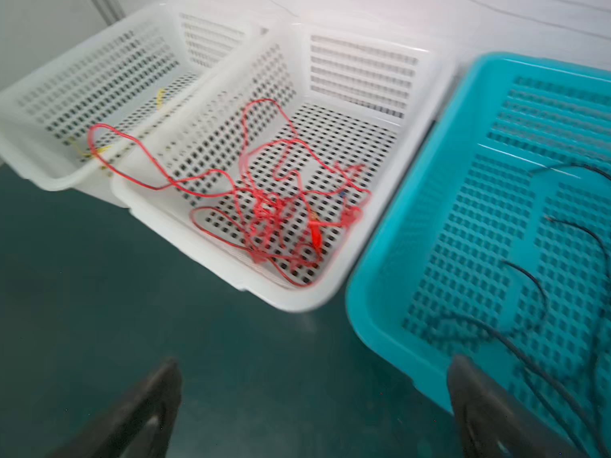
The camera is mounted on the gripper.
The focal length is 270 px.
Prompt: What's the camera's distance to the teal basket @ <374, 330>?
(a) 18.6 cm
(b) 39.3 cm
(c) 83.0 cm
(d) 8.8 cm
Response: a

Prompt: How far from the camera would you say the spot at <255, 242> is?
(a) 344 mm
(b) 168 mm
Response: a

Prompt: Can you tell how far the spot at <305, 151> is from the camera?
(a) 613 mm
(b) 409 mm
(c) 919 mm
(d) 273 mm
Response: b

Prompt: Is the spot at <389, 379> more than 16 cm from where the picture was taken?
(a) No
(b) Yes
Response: b

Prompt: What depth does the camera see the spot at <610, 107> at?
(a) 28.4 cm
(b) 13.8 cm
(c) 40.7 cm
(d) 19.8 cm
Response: a

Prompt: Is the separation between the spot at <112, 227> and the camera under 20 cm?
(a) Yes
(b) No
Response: b

